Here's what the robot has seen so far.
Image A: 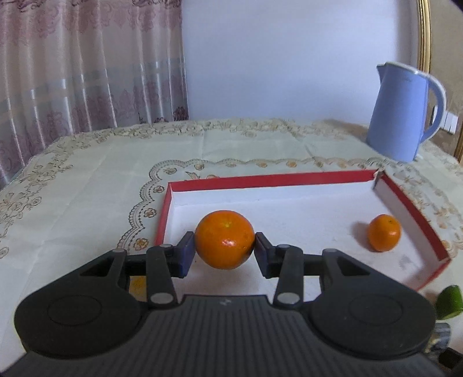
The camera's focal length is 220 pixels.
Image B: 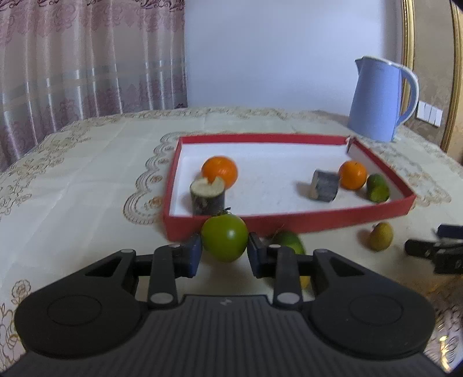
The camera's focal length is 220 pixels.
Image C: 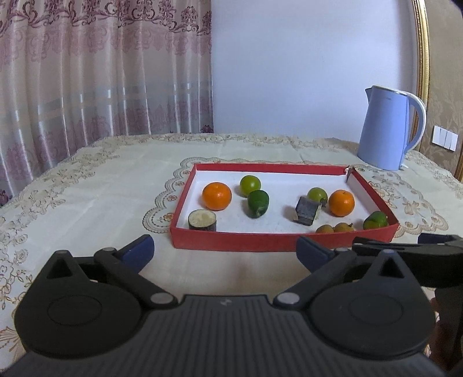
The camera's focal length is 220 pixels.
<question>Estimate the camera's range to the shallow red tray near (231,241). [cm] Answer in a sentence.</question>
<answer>The depth is 23.2 cm.</answer>
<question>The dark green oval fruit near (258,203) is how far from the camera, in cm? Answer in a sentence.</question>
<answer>It's roughly 28.8 cm from the lens.</answer>
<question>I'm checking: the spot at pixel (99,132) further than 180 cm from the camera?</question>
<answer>Nope.</answer>
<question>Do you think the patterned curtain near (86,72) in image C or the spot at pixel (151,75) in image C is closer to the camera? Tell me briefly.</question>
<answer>Closer: the patterned curtain near (86,72) in image C</answer>
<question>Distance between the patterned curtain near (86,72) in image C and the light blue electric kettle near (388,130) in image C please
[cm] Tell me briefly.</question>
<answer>Roughly 107.2 cm.</answer>
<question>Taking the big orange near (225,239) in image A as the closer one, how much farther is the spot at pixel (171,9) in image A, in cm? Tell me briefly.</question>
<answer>About 73.4 cm further away.</answer>
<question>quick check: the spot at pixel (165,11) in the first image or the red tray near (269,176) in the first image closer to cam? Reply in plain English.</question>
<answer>The red tray near (269,176) in the first image, by the look of it.</answer>
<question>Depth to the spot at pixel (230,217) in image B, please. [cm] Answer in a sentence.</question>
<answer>I'd say 14.4 cm.</answer>
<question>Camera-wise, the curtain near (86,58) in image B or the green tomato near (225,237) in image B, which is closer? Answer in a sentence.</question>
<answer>The green tomato is the nearer one.</answer>
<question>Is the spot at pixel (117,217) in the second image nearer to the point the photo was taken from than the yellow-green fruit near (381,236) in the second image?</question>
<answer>Nope.</answer>
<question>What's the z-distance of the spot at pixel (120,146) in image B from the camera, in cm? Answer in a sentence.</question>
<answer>It's roughly 37.6 cm from the lens.</answer>
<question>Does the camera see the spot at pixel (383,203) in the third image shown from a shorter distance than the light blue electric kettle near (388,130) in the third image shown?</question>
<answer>Yep.</answer>
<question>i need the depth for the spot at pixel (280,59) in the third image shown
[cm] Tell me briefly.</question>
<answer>Roughly 102.1 cm from the viewpoint.</answer>
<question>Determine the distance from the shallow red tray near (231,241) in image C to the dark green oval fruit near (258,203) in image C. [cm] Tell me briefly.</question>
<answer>About 7.7 cm, straight-line.</answer>
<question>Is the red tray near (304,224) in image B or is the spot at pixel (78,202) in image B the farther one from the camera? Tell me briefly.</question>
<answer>Probably the spot at pixel (78,202) in image B.</answer>
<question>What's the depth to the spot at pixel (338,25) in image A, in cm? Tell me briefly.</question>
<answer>Depth: 68.6 cm.</answer>
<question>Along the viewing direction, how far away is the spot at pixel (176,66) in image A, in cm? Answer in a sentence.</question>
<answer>The camera is 106.2 cm from the spot at pixel (176,66) in image A.</answer>
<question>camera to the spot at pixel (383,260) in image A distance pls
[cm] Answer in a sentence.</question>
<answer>The depth is 18.3 cm.</answer>
